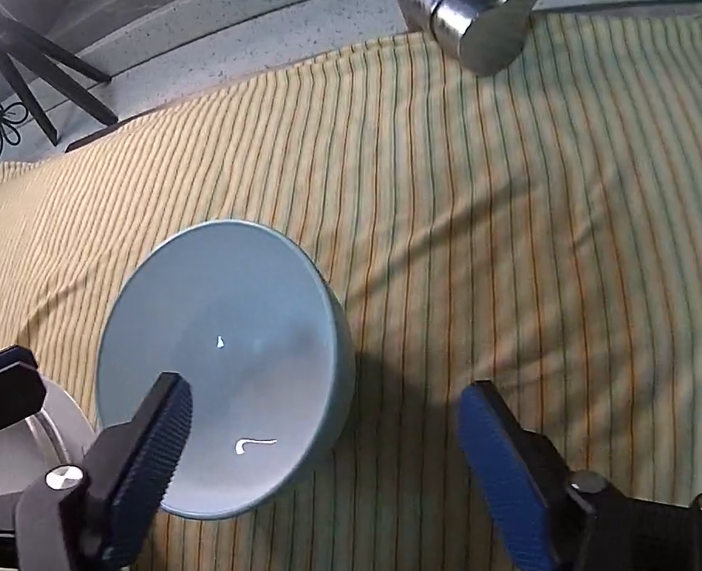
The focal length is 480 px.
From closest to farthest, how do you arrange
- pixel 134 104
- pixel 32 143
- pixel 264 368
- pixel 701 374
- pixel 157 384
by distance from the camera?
pixel 157 384, pixel 701 374, pixel 264 368, pixel 134 104, pixel 32 143

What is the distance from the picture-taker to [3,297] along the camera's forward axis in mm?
323

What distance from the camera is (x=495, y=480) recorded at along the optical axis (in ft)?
0.299

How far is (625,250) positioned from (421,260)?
90 millimetres

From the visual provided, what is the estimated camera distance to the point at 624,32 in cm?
20.6

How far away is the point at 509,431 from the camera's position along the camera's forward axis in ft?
0.299

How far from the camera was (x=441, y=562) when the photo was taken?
0.522 ft

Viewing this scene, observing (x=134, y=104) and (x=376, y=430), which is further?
(x=134, y=104)

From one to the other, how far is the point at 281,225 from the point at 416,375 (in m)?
0.106

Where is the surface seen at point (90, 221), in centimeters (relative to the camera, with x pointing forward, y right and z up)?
(31.4, -19.2, 4.6)

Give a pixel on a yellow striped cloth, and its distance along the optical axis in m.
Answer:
[549,252], 0.189 m

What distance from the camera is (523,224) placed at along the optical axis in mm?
199

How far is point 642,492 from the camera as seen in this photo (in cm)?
14.2

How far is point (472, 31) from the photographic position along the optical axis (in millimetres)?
205

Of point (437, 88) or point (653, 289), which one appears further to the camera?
point (437, 88)

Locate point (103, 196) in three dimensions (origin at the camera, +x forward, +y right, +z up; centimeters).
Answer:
(31.9, -18.5, 6.6)

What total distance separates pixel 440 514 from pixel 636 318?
0.354ft

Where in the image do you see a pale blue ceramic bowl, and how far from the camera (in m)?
(224, 359), 0.202 m

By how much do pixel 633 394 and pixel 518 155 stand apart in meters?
0.120
